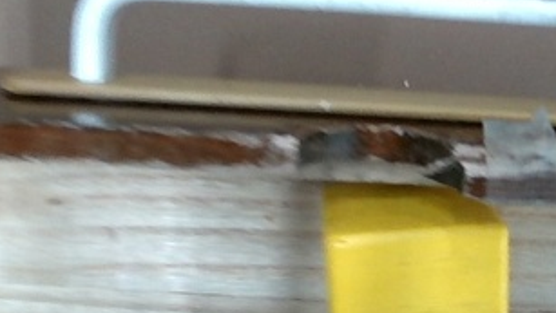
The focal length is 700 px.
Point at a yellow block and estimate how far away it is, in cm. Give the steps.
Location: (419, 288)
Edges: (326, 290), (509, 290)
Size in pixels = 509 - 326 = 183 px
Real size ≈ 4.9 cm
Depth = focal length * real size / size in pixels = 700 * 4.9 / 183 = 18.7 cm
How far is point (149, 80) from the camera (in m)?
0.197
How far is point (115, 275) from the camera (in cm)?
23.6
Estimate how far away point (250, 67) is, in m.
0.341
